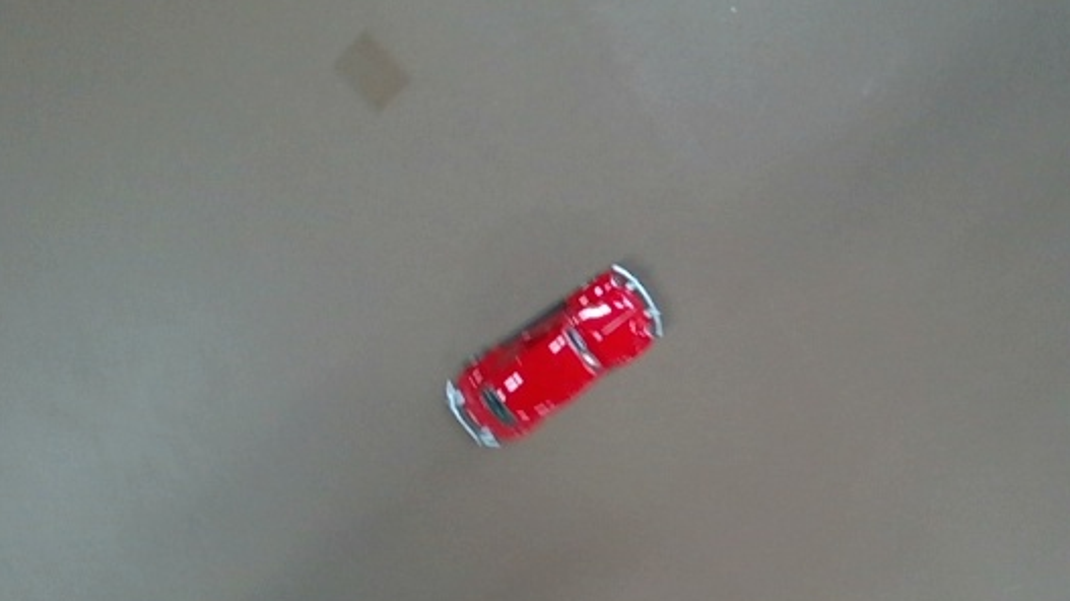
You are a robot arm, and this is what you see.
- Give me the longest visible dimension of the car.
A: 0.049 m
B: 0.120 m
C: 0.077 m
- B
- the car how wide
A: 0.044 m
B: 0.027 m
- A
